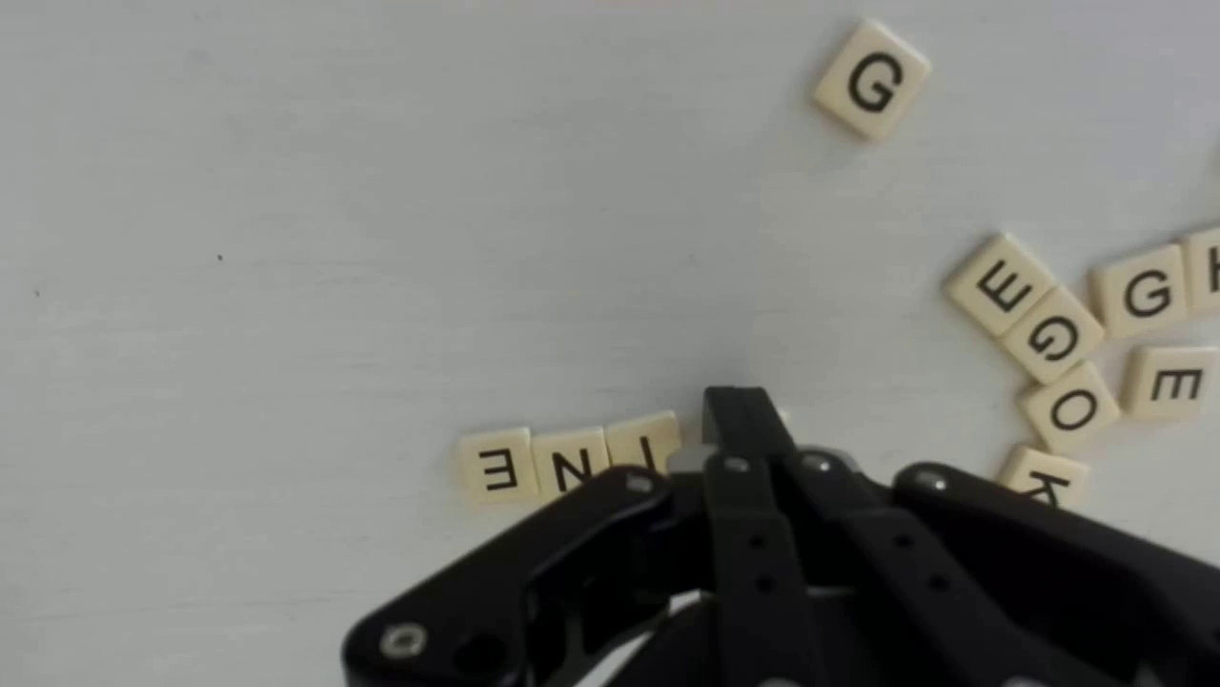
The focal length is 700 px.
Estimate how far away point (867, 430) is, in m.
0.178
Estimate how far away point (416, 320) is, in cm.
16.9
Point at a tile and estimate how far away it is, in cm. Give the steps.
Location: (870, 84)
Endpoints: (838, 55), (909, 105)
Size in pixels = sqrt((909 - 838)^2 + (105 - 55)^2) = 87 px
True size ≈ 1.9 cm
Distance from the camera = focal length * true size / size in pixels = 700 * 1.9 / 87 = 15.3 cm
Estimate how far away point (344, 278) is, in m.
0.165
